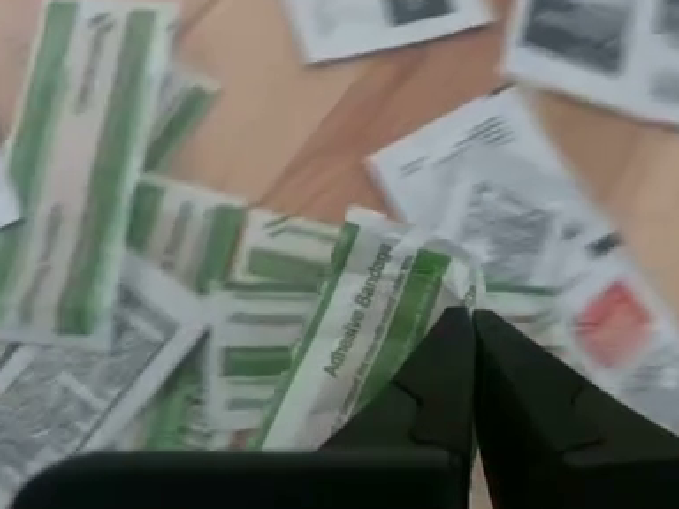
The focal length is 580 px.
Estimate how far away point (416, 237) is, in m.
0.150
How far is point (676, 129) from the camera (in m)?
0.175
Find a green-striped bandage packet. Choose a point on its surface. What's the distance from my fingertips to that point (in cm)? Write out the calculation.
Where the fingertips would meet: at (472, 330), depth ≈ 10.9 cm
Green-striped bandage packet: at (190, 91), depth ≈ 15.2 cm
Ahead = object depth − fingertip depth = 15.2 − 10.9 = 4.3 cm
Right of the fingertips ≈ -7.1 cm
Down from the fingertips ≈ -5.6 cm
Total distance = √(ahead² + right² + down²) = √(4.3² + (-7.1)² + (-5.6)²) = 10.0 cm
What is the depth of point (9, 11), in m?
0.148
